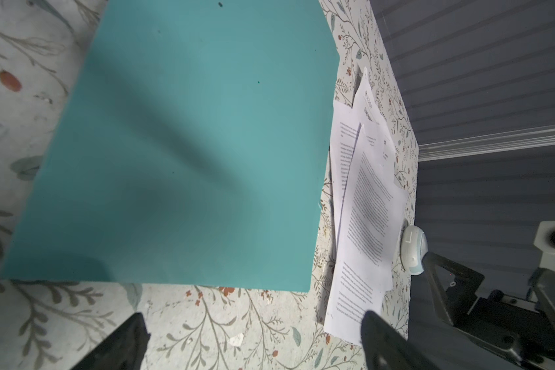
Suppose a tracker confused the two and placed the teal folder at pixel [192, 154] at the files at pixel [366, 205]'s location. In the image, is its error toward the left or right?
Right.

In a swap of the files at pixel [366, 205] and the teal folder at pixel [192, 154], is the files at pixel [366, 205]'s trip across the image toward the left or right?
Left.

